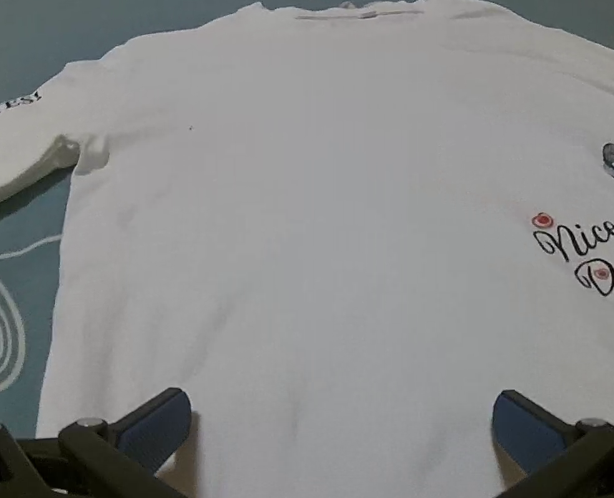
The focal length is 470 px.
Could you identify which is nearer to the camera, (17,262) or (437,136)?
(17,262)

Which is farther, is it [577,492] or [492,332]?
[492,332]

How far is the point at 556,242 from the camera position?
0.206 meters

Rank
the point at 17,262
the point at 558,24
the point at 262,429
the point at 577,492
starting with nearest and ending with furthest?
1. the point at 577,492
2. the point at 262,429
3. the point at 17,262
4. the point at 558,24

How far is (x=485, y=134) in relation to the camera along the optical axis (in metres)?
0.266

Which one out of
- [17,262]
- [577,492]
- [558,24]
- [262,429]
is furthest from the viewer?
[558,24]

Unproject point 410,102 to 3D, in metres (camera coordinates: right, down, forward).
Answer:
(0.066, -0.096, 0.288)

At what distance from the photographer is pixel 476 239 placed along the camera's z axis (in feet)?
0.676

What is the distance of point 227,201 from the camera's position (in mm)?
223

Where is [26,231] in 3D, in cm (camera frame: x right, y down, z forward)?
(-14.9, -1.2, 21.4)

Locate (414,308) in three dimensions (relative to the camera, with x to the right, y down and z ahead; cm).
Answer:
(4.2, 2.3, 18.1)

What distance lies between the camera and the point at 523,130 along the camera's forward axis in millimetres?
272

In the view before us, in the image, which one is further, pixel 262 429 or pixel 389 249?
pixel 389 249

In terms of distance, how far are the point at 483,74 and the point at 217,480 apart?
328mm

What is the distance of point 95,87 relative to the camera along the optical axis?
31.2 centimetres

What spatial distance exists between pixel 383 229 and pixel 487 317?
0.204ft

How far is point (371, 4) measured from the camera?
0.423 m

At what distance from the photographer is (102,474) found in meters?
0.073

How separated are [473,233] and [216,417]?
5.50 inches

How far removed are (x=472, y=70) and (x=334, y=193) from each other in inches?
7.49

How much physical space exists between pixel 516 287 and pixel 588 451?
0.397 ft

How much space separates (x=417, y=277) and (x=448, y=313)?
21mm

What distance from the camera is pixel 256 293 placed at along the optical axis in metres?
0.186
